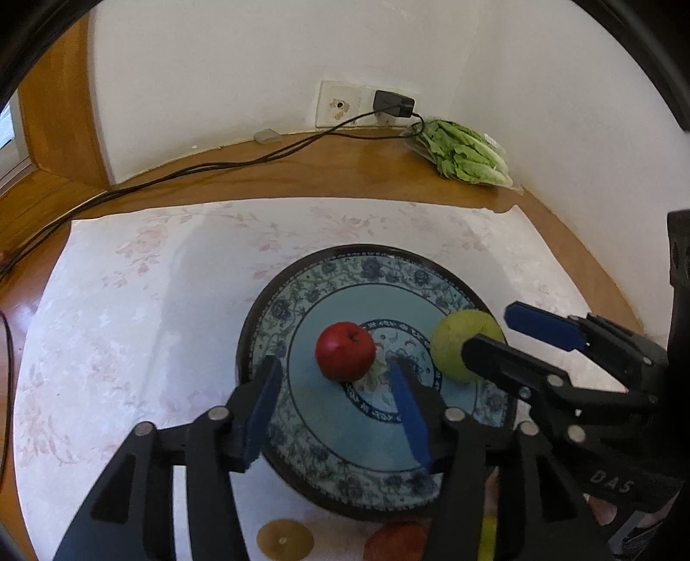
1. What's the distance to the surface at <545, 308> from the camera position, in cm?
Roughly 21.6 cm
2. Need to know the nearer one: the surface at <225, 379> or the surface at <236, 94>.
The surface at <225, 379>
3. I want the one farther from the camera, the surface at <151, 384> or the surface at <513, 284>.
The surface at <513, 284>
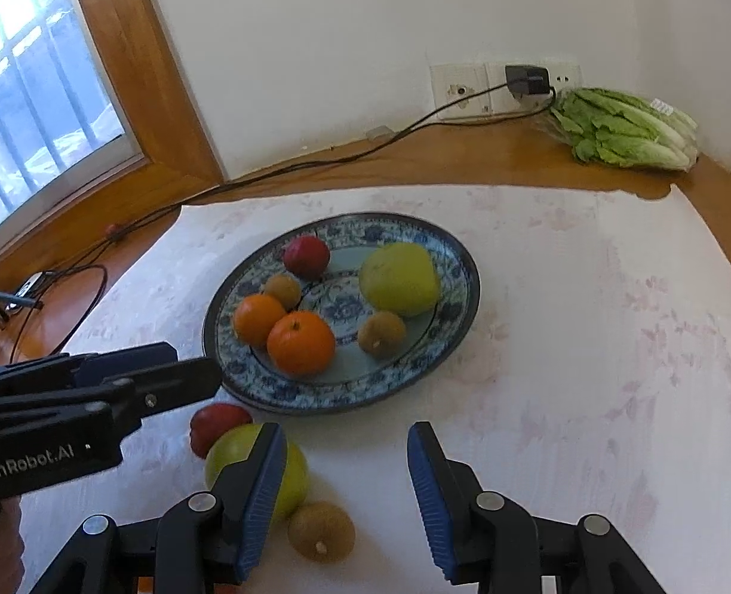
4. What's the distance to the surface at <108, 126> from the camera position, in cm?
Roughly 59.8 cm
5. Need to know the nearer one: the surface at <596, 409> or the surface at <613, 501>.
The surface at <613, 501>
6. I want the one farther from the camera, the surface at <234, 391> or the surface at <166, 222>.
The surface at <166, 222>
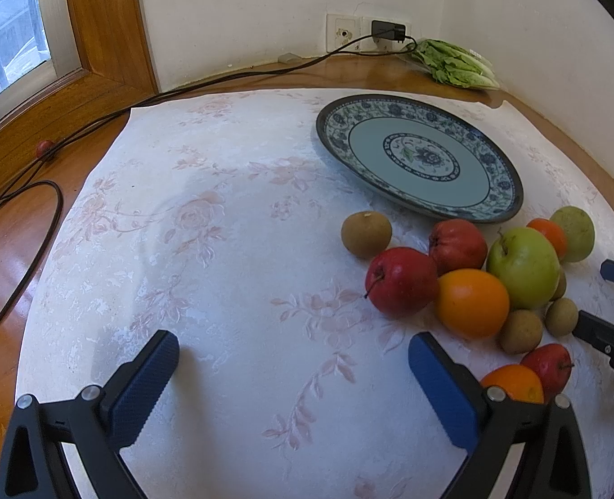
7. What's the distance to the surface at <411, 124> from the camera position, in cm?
Roughly 23.6 cm
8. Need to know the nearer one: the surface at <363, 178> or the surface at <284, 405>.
The surface at <284, 405>
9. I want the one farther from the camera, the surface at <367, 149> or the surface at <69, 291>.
The surface at <367, 149>
